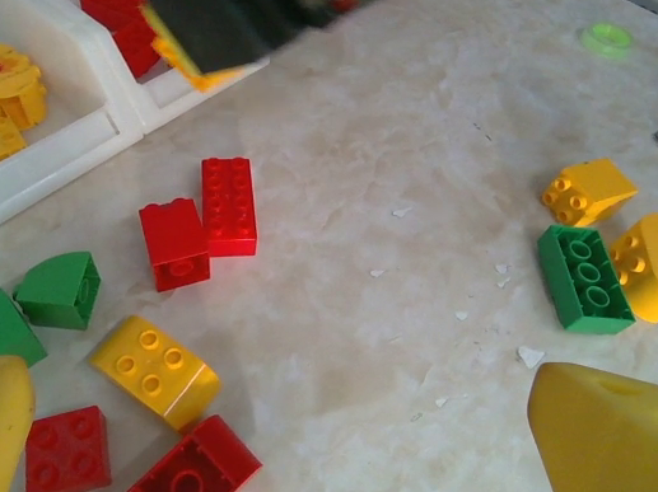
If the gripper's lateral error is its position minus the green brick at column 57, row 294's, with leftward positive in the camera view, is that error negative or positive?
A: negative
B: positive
A
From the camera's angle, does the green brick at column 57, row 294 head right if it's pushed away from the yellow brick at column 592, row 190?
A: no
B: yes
A
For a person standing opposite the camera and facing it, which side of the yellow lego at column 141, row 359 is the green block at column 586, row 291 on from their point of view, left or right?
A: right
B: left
B
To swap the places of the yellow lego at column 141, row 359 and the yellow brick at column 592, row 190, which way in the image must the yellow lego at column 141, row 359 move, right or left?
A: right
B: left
A
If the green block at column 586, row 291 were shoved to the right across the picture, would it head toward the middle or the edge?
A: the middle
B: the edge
B
